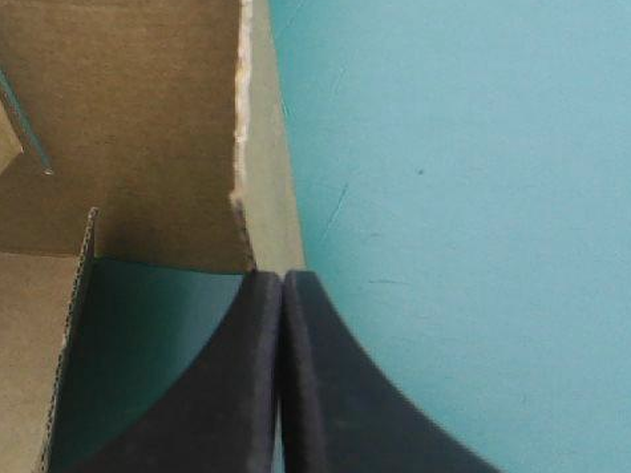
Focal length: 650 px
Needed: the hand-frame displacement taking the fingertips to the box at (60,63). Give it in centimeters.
left 7.2, up 2.2, forward 10.9

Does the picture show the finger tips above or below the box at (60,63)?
below

